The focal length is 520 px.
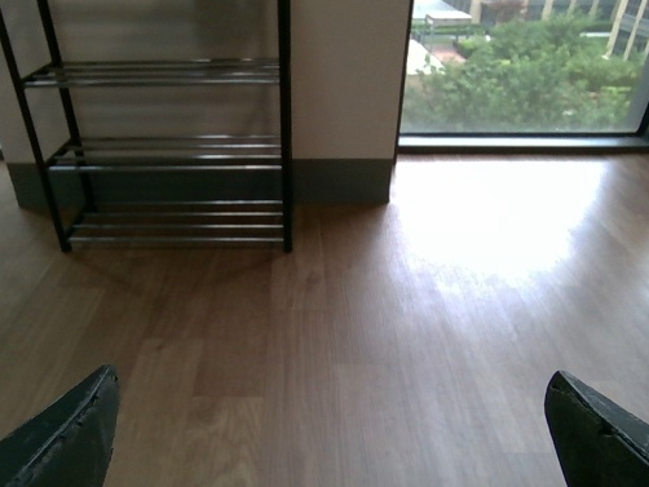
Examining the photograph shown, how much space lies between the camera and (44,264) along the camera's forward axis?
1013mm

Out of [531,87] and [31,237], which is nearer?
[31,237]

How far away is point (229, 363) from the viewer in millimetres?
792

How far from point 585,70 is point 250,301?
124.6cm

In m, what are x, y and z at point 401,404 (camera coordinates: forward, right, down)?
(0.733, 0.109, 0.231)

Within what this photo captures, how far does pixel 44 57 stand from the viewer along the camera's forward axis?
3.412ft

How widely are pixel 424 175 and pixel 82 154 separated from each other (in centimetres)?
86.9

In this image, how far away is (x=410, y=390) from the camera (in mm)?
756

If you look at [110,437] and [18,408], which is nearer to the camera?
[110,437]

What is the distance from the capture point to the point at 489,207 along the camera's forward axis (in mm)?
1269

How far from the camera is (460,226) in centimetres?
118.3

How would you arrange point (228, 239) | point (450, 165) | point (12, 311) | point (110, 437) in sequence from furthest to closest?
point (450, 165), point (228, 239), point (12, 311), point (110, 437)

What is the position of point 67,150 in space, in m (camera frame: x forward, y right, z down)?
(1.142, -0.583, -0.212)

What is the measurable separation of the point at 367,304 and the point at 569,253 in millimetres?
470

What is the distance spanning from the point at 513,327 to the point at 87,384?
891mm

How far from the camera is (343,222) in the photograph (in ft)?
3.914

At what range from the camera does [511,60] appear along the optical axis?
1.524 m

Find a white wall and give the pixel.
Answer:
(351,57)
